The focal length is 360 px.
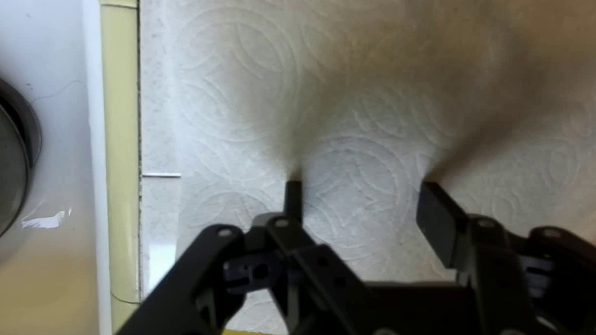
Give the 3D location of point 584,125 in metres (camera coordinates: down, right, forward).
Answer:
(-0.020, 0.140, 0.177)

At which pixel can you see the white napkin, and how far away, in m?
(233, 130), 0.162 m

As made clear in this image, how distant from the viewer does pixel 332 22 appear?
0.482 ft

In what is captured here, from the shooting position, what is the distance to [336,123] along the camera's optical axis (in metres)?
0.16

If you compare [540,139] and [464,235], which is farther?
[540,139]

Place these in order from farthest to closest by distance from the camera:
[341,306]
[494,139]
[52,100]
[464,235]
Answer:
[52,100], [494,139], [464,235], [341,306]

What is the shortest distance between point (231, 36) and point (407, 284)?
114mm

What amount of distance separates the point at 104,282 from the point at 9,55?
0.21 m

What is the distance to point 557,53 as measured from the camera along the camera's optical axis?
0.527ft

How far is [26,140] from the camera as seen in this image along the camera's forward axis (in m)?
0.31

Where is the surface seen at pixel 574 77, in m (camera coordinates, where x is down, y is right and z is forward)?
(-0.041, 0.126, 0.166)

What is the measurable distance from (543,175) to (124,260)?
0.22 m

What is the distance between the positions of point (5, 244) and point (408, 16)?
0.39m

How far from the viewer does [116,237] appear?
191mm

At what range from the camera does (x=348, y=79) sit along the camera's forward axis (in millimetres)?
155

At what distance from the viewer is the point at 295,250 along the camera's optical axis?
102 millimetres

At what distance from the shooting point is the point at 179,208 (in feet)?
0.59

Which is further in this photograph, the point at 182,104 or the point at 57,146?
the point at 57,146
